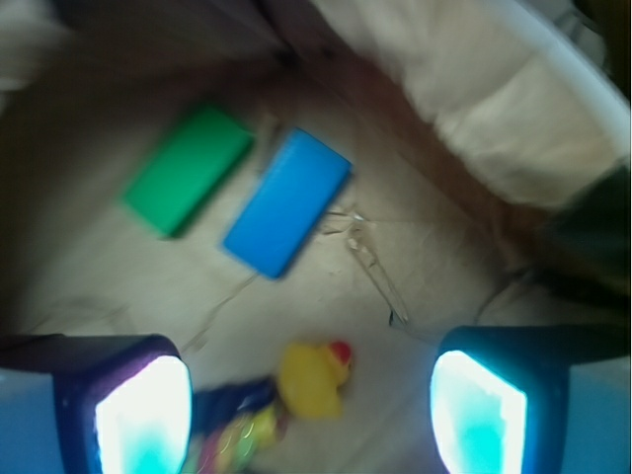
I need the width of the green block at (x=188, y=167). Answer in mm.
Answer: 31 mm
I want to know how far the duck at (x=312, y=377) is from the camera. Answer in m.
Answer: 0.135 m
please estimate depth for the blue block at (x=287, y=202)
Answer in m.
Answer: 0.138 m
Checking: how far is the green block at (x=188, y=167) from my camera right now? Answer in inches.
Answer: 5.7 in
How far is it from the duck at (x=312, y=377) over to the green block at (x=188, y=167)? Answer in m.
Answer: 0.106 m
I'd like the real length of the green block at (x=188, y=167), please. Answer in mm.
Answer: 61 mm
